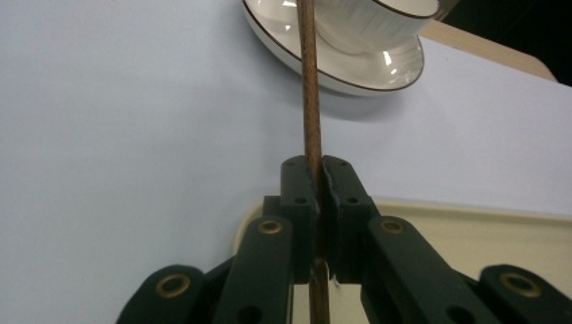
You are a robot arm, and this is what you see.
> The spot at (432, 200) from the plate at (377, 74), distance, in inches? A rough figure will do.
5
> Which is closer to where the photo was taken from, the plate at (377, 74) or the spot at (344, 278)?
spot at (344, 278)
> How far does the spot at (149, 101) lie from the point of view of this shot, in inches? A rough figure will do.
7
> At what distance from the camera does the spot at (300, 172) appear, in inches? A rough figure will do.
4
